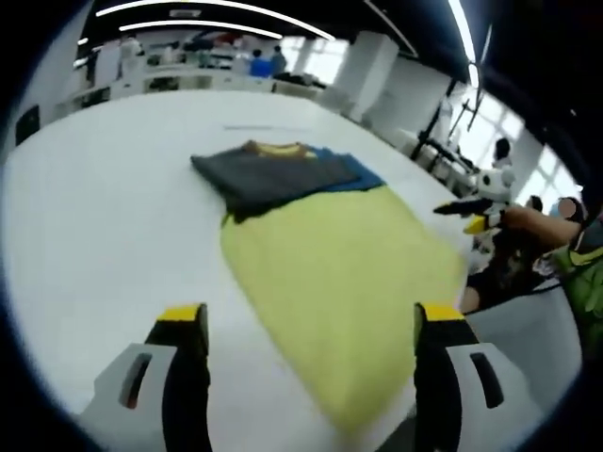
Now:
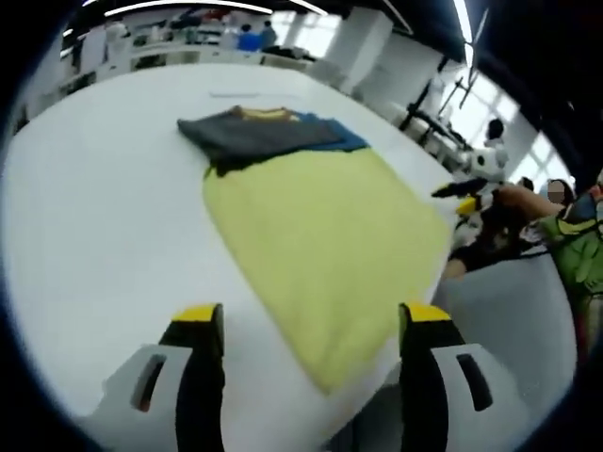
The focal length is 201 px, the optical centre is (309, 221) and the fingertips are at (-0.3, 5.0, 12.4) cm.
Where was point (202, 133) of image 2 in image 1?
[217, 172]
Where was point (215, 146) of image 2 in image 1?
[231, 189]
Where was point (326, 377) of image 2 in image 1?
[338, 410]
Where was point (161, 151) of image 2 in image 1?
[174, 189]
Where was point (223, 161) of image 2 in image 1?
[241, 208]
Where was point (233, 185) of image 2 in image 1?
[251, 234]
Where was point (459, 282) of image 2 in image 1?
[475, 318]
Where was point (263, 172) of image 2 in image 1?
[281, 218]
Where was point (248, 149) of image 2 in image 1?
[264, 191]
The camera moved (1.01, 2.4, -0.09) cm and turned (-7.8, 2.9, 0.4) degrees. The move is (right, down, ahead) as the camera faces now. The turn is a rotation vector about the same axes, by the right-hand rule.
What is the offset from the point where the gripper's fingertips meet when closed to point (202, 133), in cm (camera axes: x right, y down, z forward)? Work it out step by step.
In image 1: (217, 172)
Lens distortion: too large to triangulate
Depth ~ 23.7 cm
Right of the camera ~ -15.4 cm
Down from the camera ~ -12.6 cm
From the fingertips = (right, down, depth) - fingertips = (-15.4, -12.6, 23.7) - (-0.3, 5.0, 12.4) = (-15.1, -17.6, 11.3) cm
Would the fingertips close on that exact spot? no
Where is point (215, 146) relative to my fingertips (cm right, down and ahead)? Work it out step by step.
In image 1: (231, 189)
Lens distortion: too large to triangulate
Depth ~ 21.2 cm
Right of the camera ~ -11.4 cm
Down from the camera ~ -9.1 cm
From the fingertips = (right, down, depth) - fingertips = (-11.4, -9.1, 21.2) - (-0.3, 5.0, 12.4) = (-11.1, -14.1, 8.8) cm
Would the fingertips close on that exact spot? no
